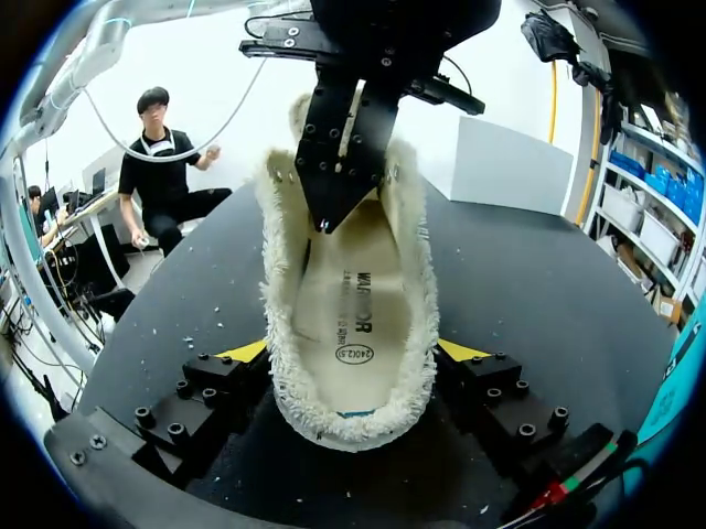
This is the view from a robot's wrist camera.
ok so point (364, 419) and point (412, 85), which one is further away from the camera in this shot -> Point (412, 85).
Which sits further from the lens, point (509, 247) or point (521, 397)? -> Point (509, 247).
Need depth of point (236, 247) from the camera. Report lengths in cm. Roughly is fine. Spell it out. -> Twenty-two centimetres.
